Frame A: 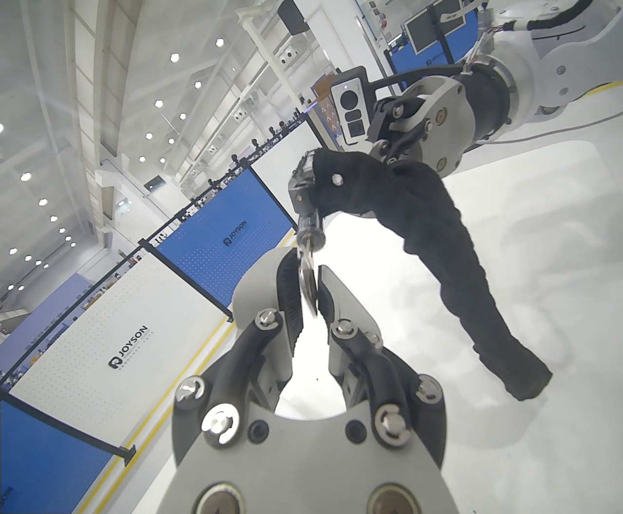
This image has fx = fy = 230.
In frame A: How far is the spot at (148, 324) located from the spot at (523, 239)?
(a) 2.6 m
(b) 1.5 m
a
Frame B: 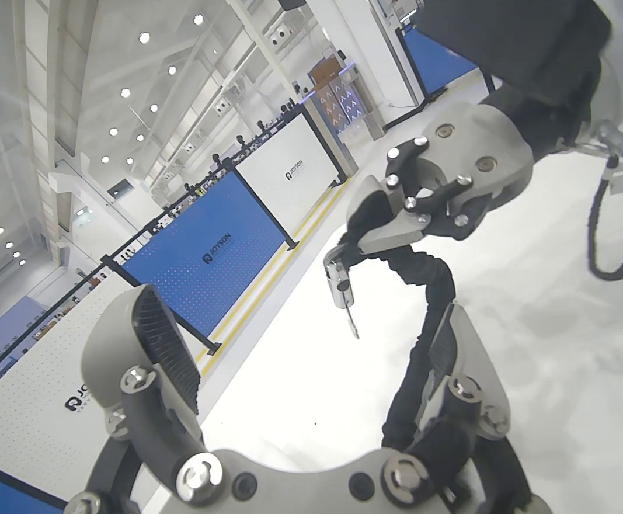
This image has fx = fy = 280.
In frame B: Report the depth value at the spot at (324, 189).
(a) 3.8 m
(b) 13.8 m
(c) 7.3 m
a
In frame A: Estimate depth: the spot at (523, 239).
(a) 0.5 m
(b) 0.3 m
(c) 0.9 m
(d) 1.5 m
b
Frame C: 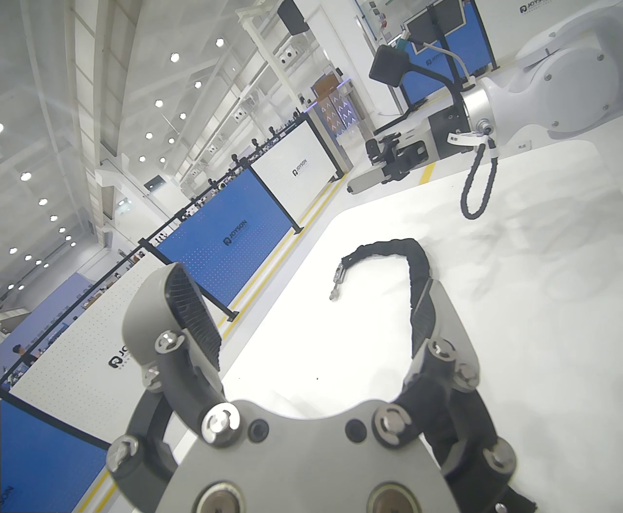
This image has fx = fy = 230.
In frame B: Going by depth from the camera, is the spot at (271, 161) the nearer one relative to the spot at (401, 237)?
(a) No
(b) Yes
a
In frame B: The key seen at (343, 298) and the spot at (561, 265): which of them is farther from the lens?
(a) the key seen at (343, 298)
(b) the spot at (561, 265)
b
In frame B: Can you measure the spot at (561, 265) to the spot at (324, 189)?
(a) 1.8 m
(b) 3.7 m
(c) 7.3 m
b
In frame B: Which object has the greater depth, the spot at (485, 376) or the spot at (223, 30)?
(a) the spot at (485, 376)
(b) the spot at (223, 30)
b
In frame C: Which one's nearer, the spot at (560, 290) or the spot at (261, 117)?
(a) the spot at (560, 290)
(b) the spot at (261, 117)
a
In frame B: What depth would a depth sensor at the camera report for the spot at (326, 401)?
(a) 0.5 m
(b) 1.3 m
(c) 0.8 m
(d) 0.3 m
d
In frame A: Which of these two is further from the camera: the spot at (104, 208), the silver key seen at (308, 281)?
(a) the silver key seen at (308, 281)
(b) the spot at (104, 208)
b
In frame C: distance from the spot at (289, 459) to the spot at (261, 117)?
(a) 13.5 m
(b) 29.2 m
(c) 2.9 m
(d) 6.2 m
d
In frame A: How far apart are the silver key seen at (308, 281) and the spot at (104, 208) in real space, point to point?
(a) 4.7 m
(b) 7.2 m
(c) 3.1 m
b
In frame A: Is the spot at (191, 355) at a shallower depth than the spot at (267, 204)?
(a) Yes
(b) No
a
